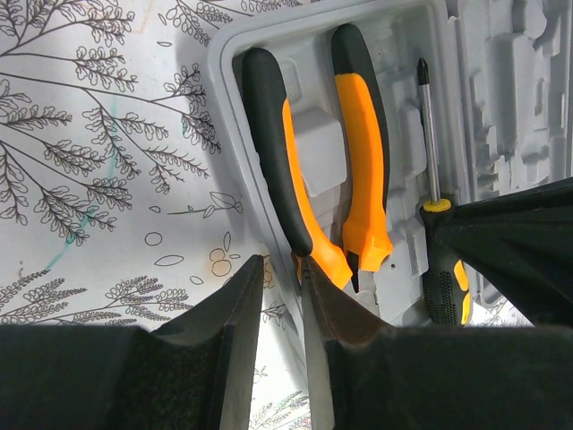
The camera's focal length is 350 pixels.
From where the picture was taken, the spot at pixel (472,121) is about 20.3cm away.
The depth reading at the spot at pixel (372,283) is 17.5cm.
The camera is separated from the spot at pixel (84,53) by 11.2cm.
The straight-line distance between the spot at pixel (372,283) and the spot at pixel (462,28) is 14.1cm.
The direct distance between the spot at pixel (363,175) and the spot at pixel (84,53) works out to 11.4cm.
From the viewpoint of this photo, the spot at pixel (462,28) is 18.0cm away.
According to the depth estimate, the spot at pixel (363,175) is 15.5cm from the camera.
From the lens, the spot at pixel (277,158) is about 13.0cm away.
